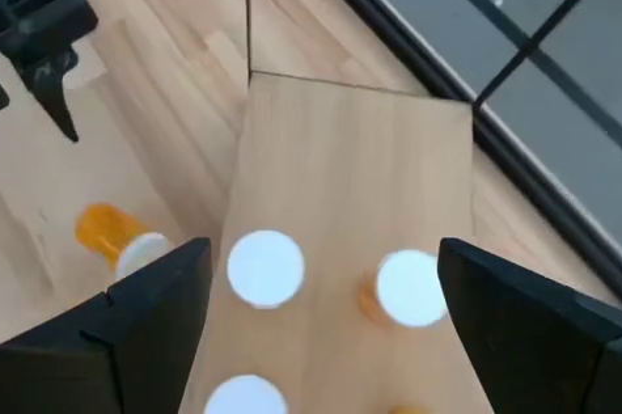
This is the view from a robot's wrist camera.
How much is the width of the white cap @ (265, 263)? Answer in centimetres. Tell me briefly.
To fit around the white cap @ (265, 263), the fingers should spread 4.3 centimeters.

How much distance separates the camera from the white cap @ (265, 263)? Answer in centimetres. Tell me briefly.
The distance from the camera to the white cap @ (265, 263) is 24.0 centimeters.

